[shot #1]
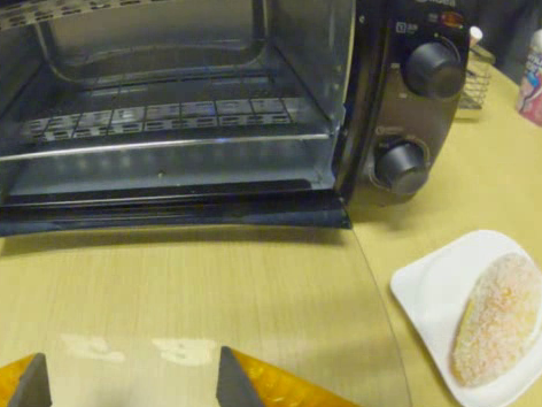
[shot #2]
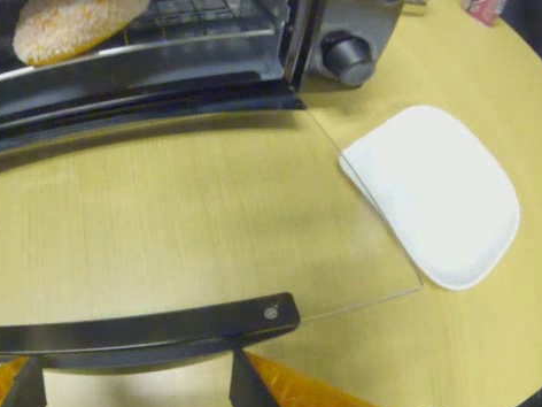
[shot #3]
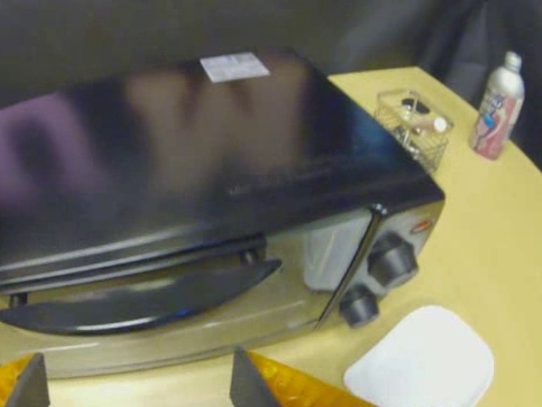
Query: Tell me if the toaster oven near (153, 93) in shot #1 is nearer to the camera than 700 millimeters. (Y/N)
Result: Y
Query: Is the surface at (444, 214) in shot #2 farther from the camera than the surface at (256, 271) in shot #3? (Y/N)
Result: Y
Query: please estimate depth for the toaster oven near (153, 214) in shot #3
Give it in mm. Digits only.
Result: 175
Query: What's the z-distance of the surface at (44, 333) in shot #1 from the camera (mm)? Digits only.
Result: 179
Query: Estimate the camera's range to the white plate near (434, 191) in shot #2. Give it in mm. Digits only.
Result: 265
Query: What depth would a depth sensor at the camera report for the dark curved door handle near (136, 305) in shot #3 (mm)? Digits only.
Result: 155
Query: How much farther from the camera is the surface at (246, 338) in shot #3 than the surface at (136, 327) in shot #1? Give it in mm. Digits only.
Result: 85
